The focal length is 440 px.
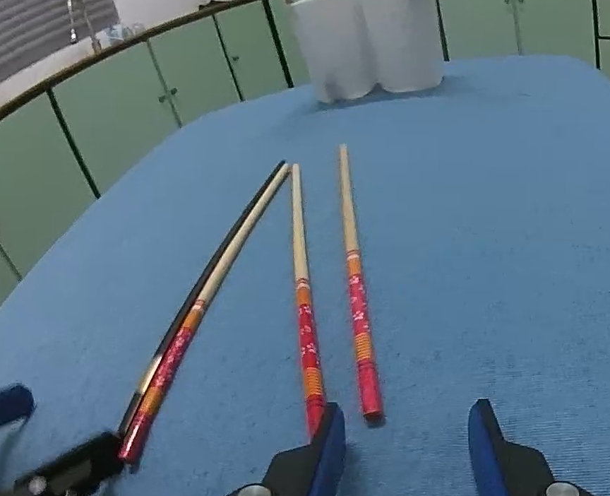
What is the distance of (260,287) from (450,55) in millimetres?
2082

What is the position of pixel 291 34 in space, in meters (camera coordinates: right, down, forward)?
(-0.130, -1.197, 2.247)

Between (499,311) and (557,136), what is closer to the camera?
(499,311)

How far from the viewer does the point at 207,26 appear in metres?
1.889

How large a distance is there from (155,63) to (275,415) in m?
1.868

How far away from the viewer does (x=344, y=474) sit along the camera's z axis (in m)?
0.117

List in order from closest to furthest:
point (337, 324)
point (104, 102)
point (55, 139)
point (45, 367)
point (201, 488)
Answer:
point (201, 488), point (337, 324), point (45, 367), point (55, 139), point (104, 102)

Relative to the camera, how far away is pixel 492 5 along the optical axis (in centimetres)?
164.0

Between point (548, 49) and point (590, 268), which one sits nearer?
point (590, 268)

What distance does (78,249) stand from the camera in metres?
0.378

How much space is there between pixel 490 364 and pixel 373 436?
0.046 m

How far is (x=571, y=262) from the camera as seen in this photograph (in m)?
0.154

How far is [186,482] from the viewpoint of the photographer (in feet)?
0.436

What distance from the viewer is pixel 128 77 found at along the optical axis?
157.0 cm

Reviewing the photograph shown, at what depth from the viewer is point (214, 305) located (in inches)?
8.36

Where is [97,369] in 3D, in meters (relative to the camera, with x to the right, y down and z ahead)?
(-0.115, 0.059, 0.207)

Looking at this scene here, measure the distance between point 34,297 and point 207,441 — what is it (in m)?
0.286

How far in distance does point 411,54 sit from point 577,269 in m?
0.326

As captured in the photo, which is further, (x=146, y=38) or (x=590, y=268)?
(x=146, y=38)

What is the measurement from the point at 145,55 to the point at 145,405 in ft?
5.941

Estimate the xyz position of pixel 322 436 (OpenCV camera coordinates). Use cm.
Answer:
(0.3, 4.5, 9.7)

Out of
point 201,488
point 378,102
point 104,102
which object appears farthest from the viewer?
point 104,102

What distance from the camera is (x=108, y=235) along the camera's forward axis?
14.55 inches
